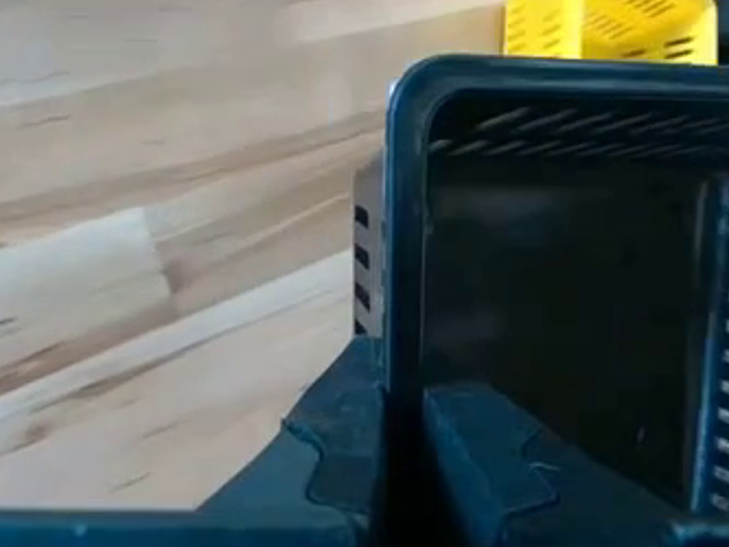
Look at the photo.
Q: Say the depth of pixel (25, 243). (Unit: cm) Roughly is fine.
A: 23 cm.
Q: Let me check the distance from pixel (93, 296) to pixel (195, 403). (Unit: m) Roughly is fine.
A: Best guess: 0.06 m.
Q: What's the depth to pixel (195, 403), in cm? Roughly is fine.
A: 26 cm, roughly.
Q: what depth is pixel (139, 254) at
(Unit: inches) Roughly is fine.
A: About 10 in from the camera.
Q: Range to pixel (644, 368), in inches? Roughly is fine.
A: Approximately 6 in.
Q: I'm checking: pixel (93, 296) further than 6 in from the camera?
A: yes
